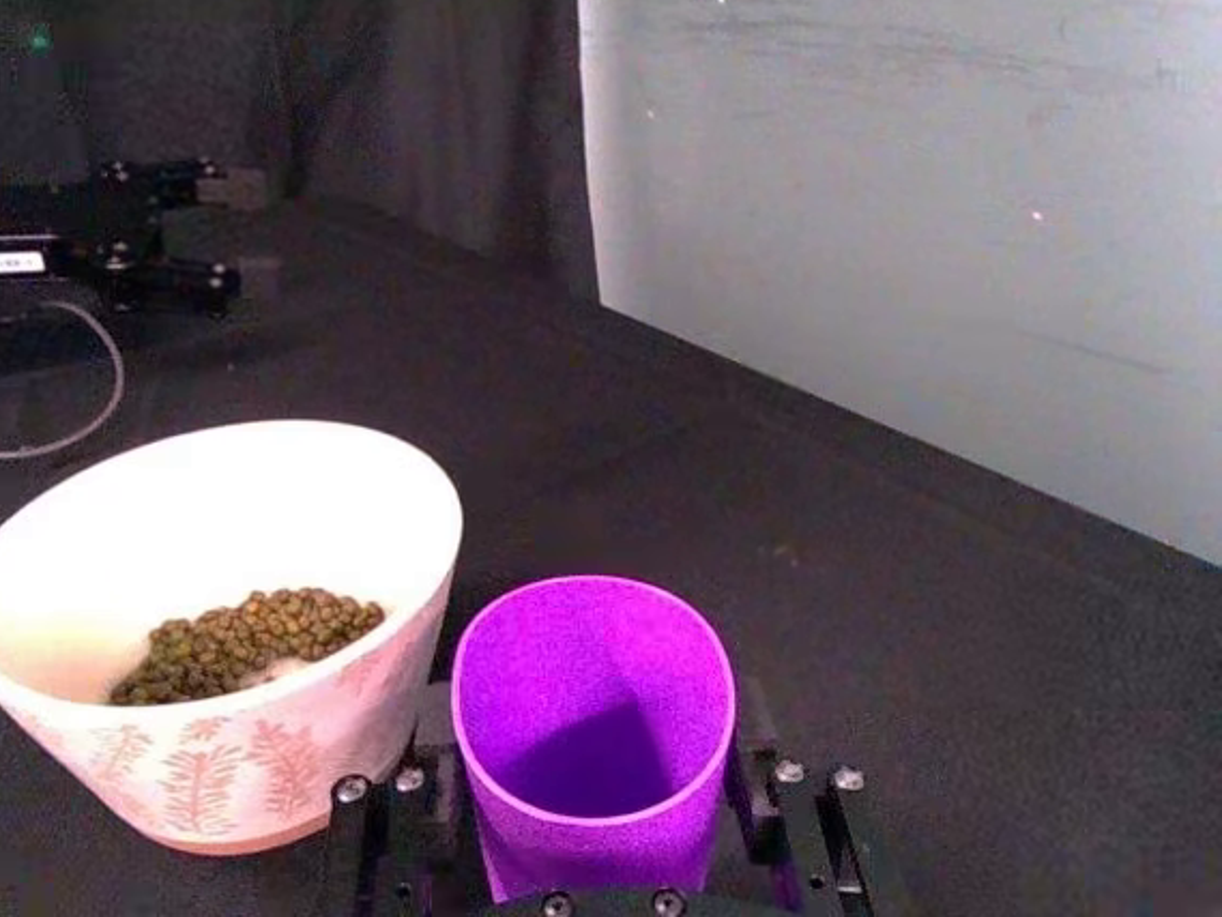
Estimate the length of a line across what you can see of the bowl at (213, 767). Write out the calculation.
Physical size ~ 12.8 cm
Edges: (70, 772), (401, 441)
Apparent size = sqrt((401 - 70)**2 + (772 - 441)**2) = 468 px
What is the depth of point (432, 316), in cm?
57.4
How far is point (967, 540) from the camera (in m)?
0.34
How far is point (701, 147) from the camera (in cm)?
84.0
